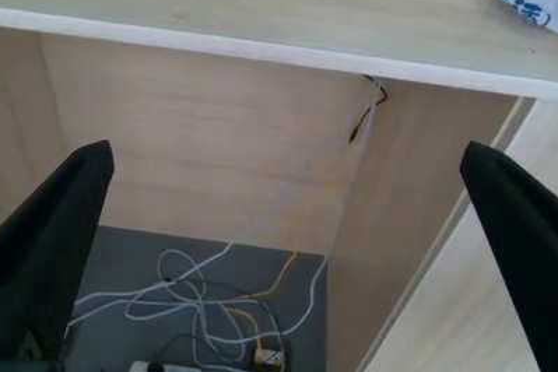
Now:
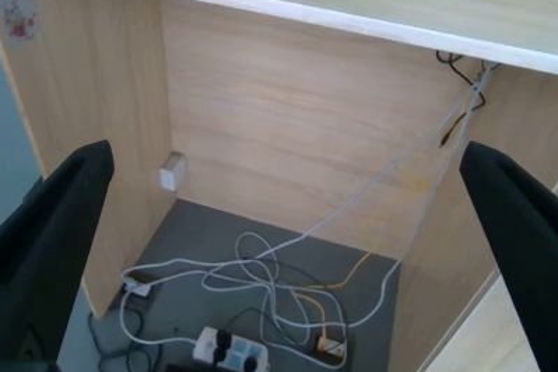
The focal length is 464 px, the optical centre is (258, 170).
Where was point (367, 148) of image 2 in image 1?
[278, 152]
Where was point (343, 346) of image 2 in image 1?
[280, 354]
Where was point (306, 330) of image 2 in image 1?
[241, 345]
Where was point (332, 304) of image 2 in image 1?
[264, 313]
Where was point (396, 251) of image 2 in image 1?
[321, 248]
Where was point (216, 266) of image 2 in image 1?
[138, 293]
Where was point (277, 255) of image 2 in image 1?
[203, 272]
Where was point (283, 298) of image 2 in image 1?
[213, 315]
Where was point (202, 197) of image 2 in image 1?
[114, 221]
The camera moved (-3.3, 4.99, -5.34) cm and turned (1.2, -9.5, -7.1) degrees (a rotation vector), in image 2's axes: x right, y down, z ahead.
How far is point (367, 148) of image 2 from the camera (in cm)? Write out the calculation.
In image 1: (278, 152)
Lens distortion: small
With the camera's turn undone = (278, 152) rotated by (-1.2, 9.5, 7.1) degrees = (358, 169)
Shift in y = 169 - 148 = 21 px
Pixels from centre = 169 - 170 = -1 px
Depth = (focal length · move down - pixels from centre · move ahead) / shift = (464 · 4.99 - (-1) · (-5.34)) / 21 = (2315.36 - 5.34) / 21 = 2310.02 / 21 = 110.0 cm
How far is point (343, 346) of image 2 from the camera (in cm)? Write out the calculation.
In image 1: (280, 354)
Lens distortion: small
With the camera's turn undone = (280, 354) rotated by (-1.2, 9.5, 7.1) degrees = (334, 375)
Shift in y = 375 - 346 = 29 px
Pixels from centre = 375 - 170 = 205 px
Depth = (focal length · move down - pixels from centre · move ahead) / shift = (464 · 4.99 - 205 · (-5.34)) / 29 = (2315.36 - (-1094.7)) / 29 = 3410.06 / 29 = 117.6 cm
